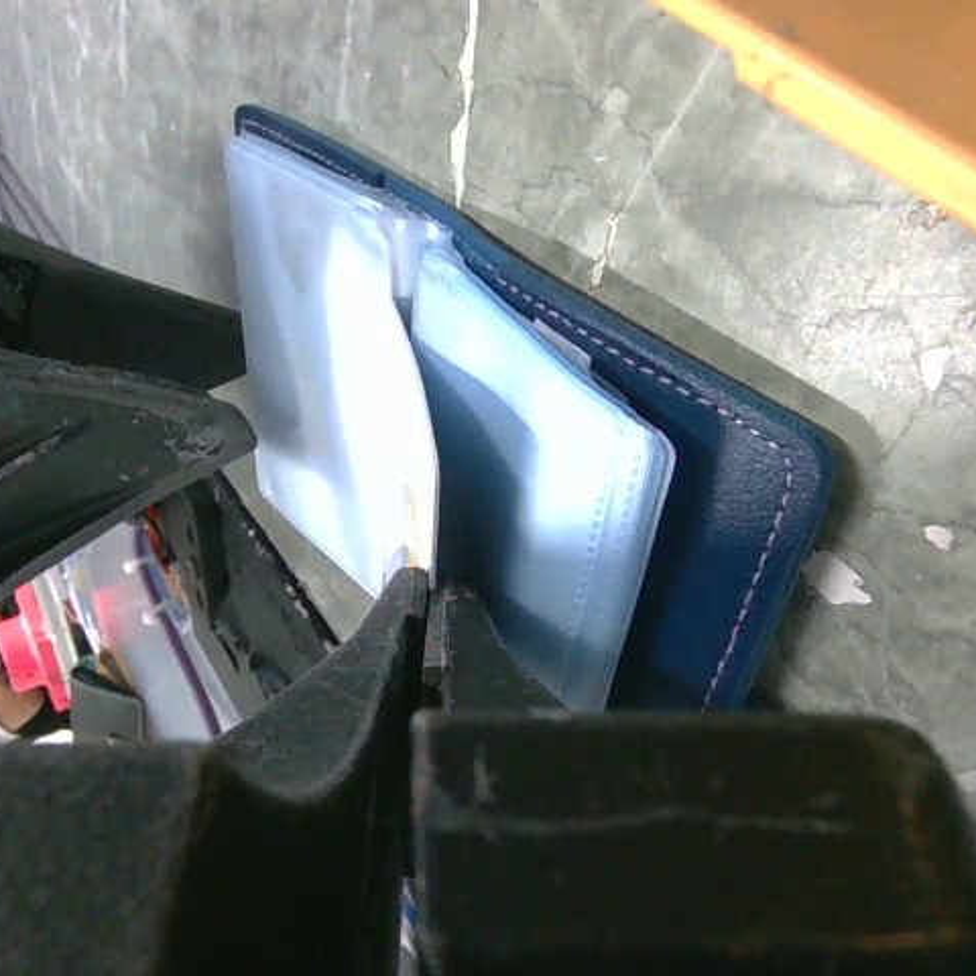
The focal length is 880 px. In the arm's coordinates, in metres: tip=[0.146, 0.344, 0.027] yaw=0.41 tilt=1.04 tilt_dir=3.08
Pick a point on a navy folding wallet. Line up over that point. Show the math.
Navy folding wallet: pixel (753, 472)
Going straight down, the gripper lands at: (530, 561)
Gap right in the image: about 0.047 m
Gap up in the image: about 0.038 m
Image right, in the arm's axes = (cos(yaw), sin(yaw)) = (cos(0.41), sin(0.41)) = (0.917, 0.399)
Image up, in the arm's axes = (-sin(yaw), cos(yaw)) = (-0.399, 0.917)
Move = gap right * image right + gap up * image up = 0.047 * (0.917, 0.399) + 0.038 * (-0.399, 0.917) = (0.028, 0.054) m
Goal = tip + move = (0.146, 0.344) + (0.028, 0.054) = (0.174, 0.398) m
Distance to move = sqrt(0.028^2 + 0.054^2) = 0.061 m
Lined up before moving (within 0.02 m)? 0.061 >= 0.02, so no
